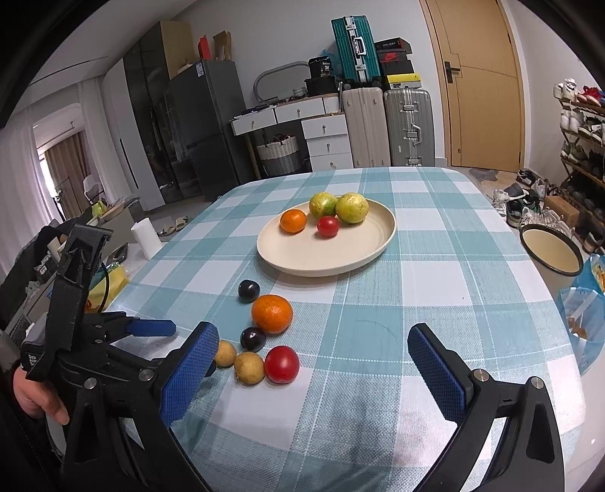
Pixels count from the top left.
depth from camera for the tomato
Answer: 0.323 meters.
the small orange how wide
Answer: 0.043 meters.
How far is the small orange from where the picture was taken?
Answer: 0.350 meters.
